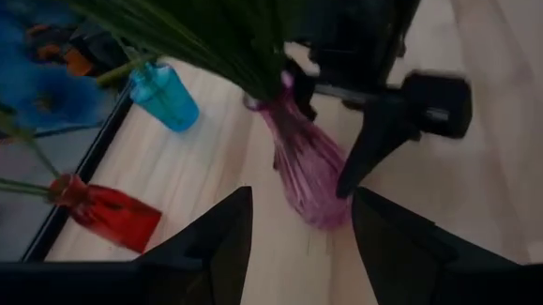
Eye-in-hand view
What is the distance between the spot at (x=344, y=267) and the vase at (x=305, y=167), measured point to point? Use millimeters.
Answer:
approximately 95 millimeters
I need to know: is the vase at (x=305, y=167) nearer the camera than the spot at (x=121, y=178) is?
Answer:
yes
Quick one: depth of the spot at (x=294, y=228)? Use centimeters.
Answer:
approximately 28.7 centimeters
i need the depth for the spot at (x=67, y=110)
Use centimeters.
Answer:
approximately 13.2 centimeters
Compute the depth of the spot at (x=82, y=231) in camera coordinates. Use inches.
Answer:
approximately 16.4 inches
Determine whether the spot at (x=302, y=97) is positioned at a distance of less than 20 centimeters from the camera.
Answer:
no
